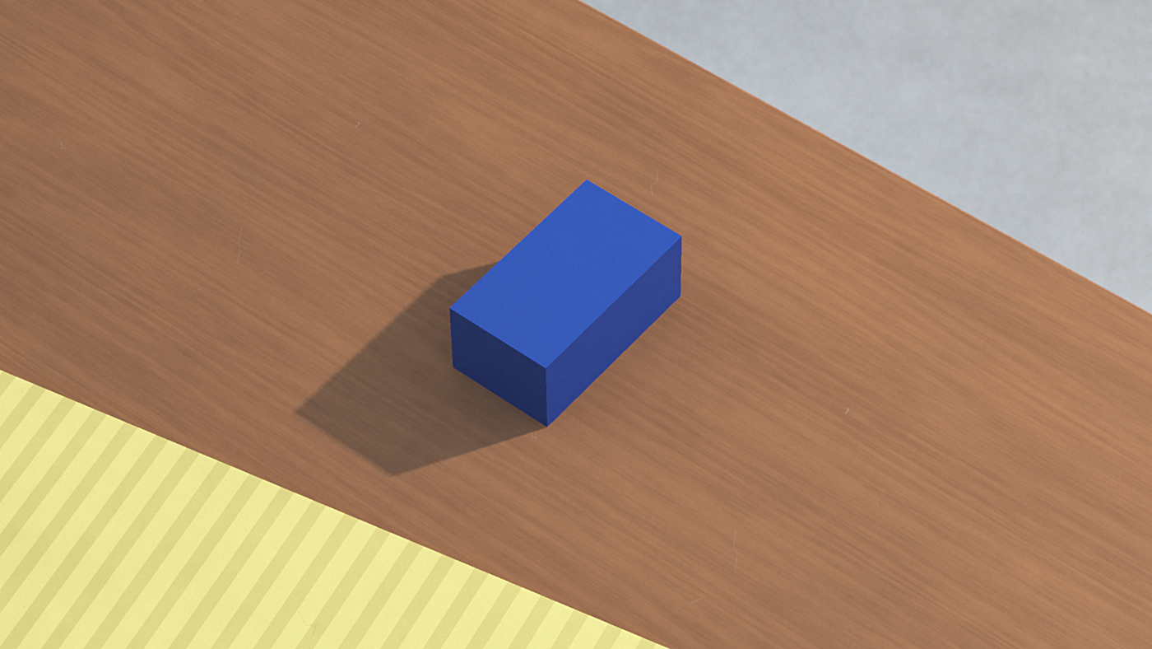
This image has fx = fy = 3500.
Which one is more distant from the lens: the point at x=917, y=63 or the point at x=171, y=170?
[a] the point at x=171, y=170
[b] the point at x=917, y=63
b
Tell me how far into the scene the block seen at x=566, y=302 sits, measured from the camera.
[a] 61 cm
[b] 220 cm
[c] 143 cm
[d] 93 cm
d
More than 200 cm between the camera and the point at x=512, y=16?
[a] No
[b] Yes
a
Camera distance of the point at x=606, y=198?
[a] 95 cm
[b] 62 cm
a
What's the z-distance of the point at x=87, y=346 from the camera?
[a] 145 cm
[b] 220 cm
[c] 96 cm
c
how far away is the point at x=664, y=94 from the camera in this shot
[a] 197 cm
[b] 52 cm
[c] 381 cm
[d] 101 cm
d
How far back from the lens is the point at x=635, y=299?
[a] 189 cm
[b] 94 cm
b
